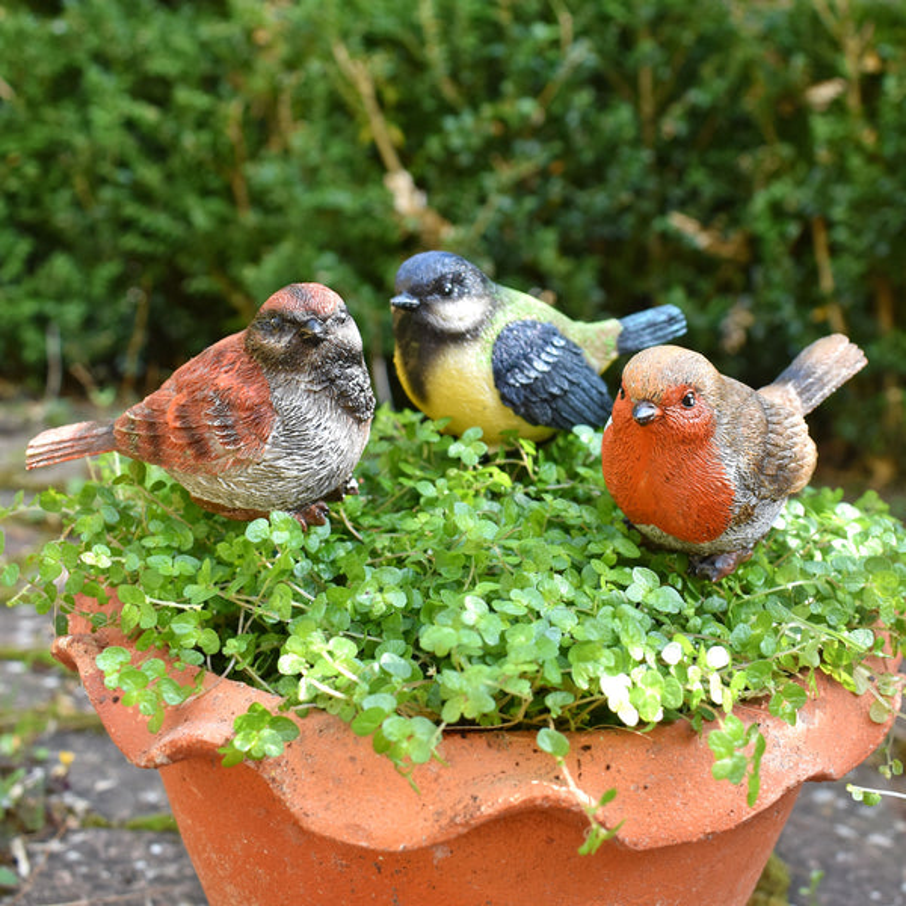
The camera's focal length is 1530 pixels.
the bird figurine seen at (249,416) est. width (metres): 0.072
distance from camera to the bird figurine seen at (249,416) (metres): 0.528
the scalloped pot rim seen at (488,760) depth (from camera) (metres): 0.473
